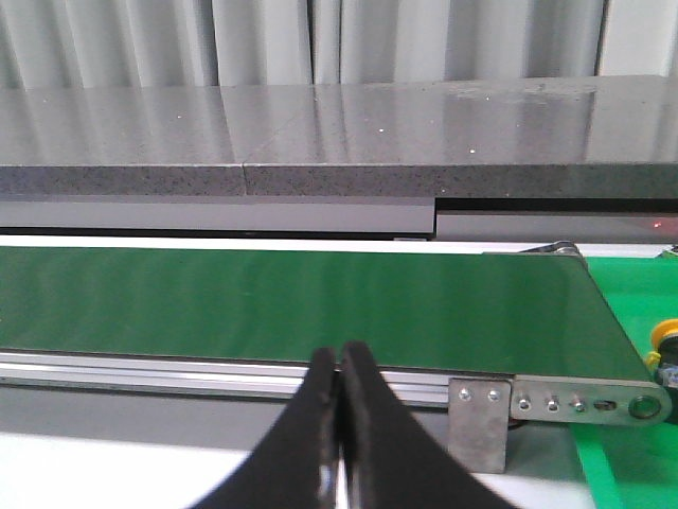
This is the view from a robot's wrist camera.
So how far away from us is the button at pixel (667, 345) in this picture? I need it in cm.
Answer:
Looks like 37.2 cm.
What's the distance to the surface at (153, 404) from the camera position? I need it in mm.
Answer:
Around 388 mm.
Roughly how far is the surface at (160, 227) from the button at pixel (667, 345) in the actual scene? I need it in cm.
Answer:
That's roughly 54.6 cm.
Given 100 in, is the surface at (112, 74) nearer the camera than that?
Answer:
yes
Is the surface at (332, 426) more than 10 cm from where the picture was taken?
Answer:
no
